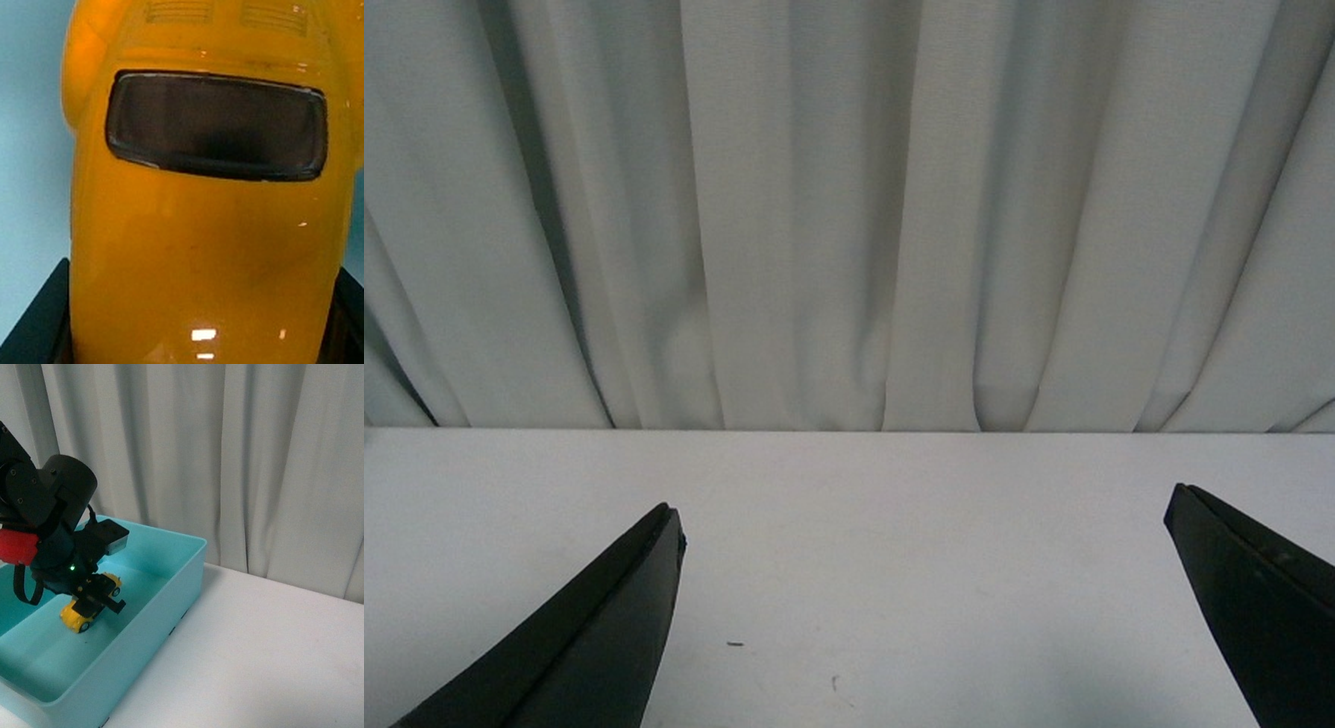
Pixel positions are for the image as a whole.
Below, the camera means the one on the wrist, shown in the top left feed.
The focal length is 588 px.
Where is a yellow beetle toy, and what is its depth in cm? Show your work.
Location: (209, 220)
Endpoints: (75, 148), (349, 217)
Apparent size = sqrt((349 - 75)**2 + (217 - 148)**2) = 283 px
Real size ~ 3.6 cm
Distance from the camera = focal length * real size / apparent size = 588 * 3.6 / 283 = 7.5 cm
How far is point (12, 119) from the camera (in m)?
0.136
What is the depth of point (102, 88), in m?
0.076
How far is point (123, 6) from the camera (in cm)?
8.3
